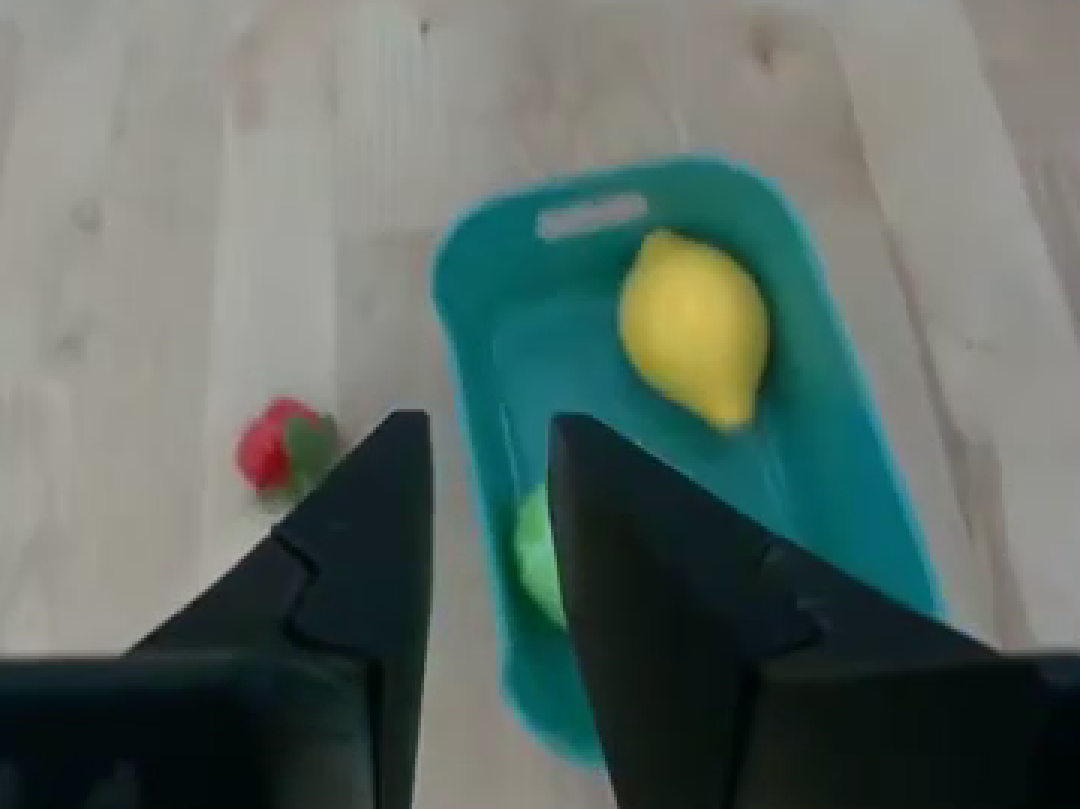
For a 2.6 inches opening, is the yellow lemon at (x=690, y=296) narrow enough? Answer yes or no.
yes
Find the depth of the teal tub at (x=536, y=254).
30.6 centimeters
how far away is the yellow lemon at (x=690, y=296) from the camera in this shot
28.0 centimeters
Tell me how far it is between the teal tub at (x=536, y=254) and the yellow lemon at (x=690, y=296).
5.0 centimeters
